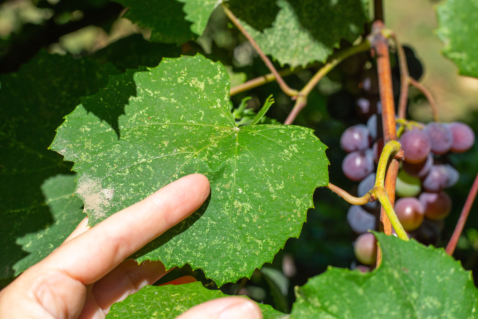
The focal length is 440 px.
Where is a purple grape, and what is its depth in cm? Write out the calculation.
Position in the image: (365, 190)
Edge pixels: (366, 177), (371, 210)
Apparent span = √((371 − 366)² + (210 − 177)²) = 33 px
Real span ≈ 1.8 cm
Distance from the camera = focal length × real span ÷ apparent span = 440 × 1.8 ÷ 33 = 24.0 cm
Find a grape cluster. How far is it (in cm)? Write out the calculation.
Position in the image: (411, 174)
Edge pixels: (409, 49), (409, 235)
Apparent span = 235 − 49 = 186 px
Real span ≈ 10.0 cm
Distance from the camera = focal length × real span ÷ apparent span = 440 × 10.0 ÷ 186 = 23.7 cm
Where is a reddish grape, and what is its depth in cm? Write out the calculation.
Position in the image: (415, 146)
Edge pixels: (412, 130), (418, 162)
Apparent span = √((418 − 412)² + (162 − 130)²) = 33 px
Real span ≈ 1.6 cm
Distance from the camera = focal length × real span ÷ apparent span = 440 × 1.6 ÷ 33 = 21.3 cm
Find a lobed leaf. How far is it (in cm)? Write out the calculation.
Position in the image: (192, 144)
Edge pixels: (77, 108), (305, 219)
Apparent span = √((305 − 77)² + (219 − 108)²) = 254 px
Real span ≈ 10.6 cm
Distance from the camera = focal length × real span ÷ apparent span = 440 × 10.6 ÷ 254 = 18.4 cm
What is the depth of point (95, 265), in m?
0.173
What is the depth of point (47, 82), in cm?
22.9
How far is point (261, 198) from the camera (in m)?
0.181
